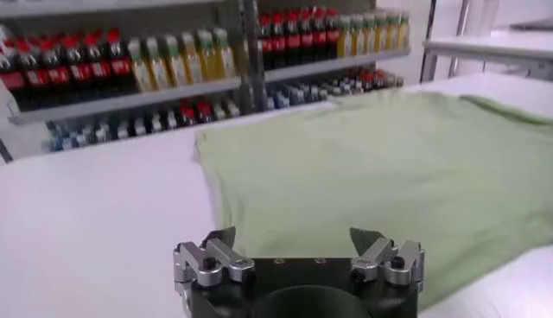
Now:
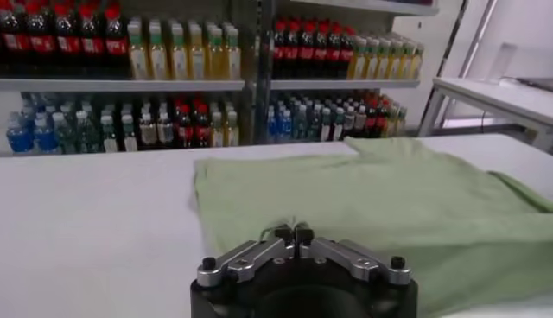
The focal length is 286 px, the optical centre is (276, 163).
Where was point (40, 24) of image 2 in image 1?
[54, 59]
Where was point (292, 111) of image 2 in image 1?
[291, 99]
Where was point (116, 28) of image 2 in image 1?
[118, 50]
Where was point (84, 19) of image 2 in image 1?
[90, 47]
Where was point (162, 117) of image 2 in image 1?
[171, 124]
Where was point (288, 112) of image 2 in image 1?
[287, 100]
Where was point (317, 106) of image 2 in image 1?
[314, 90]
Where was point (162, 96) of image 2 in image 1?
[168, 106]
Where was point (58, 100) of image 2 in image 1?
[79, 126]
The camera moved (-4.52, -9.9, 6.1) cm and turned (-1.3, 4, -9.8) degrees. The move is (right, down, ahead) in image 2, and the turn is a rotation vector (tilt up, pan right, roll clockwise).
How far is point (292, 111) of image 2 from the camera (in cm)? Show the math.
Match in image 1: (291, 99)
Lens distortion: small
With the camera's turn undone = (291, 99) rotated by (1.3, -4, 9.8) degrees = (282, 94)
Parallax in y = 94 − 111 = -17 px
Pixels from centre = 94 − 163 = -69 px
Depth = (focal length × move down − pixels from centre × move ahead) ÷ parallax = (286 × (-9.9) − (-69) × 6.1) ÷ (-17) = (-2831.4 − (-420.9)) ÷ (-17) = -2410.5 ÷ (-17) = 141.8 cm
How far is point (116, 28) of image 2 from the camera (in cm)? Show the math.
Match in image 1: (118, 50)
Lens distortion: small
With the camera's turn undone = (118, 50) rotated by (1.3, -4, 9.8) degrees = (113, 9)
Parallax in y = 9 − 28 = -19 px
Pixels from centre = 9 − 163 = -154 px
Depth = (focal length × move down − pixels from centre × move ahead) ÷ parallax = (286 × (-9.9) − (-154) × 6.1) ÷ (-19) = (-2831.4 − (-939.4)) ÷ (-19) = -1892 ÷ (-19) = 99.6 cm
